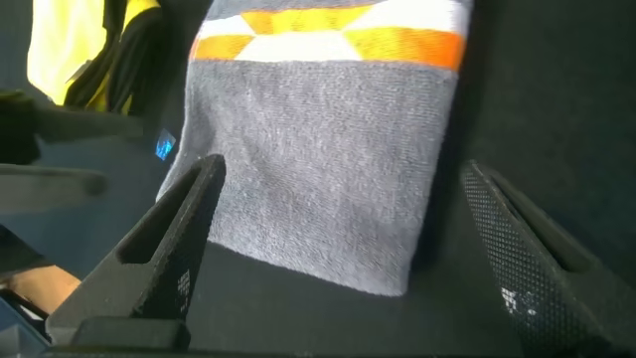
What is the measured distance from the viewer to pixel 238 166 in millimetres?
225

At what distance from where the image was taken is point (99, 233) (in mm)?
377

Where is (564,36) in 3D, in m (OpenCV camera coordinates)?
(0.131, -0.077, 0.167)

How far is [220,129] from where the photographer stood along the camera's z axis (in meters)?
0.232

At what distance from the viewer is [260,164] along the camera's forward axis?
0.709ft

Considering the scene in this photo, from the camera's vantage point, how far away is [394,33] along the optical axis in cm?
16.8

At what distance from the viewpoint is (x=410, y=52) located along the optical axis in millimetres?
164

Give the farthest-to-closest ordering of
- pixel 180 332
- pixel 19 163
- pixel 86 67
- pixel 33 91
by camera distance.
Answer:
pixel 33 91 → pixel 86 67 → pixel 19 163 → pixel 180 332

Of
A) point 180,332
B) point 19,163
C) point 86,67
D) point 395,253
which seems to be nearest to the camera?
point 180,332

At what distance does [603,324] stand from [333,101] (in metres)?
0.149

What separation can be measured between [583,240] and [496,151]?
0.212 feet

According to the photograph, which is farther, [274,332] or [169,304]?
[274,332]

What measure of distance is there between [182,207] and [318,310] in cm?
18.9

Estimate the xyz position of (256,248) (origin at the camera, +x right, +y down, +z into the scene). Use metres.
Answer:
(-0.040, 0.044, 0.218)

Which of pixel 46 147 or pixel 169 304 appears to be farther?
pixel 46 147

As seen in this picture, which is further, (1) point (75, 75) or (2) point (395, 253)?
(1) point (75, 75)

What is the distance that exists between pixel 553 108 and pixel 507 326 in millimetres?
130

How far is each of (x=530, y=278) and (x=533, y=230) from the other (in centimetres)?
1.5

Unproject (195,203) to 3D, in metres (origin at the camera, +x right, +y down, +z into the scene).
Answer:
(-0.036, 0.006, 0.097)

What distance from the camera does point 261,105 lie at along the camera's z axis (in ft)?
0.688

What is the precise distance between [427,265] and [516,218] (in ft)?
0.416

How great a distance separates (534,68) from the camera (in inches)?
6.87

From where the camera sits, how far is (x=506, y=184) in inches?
4.17
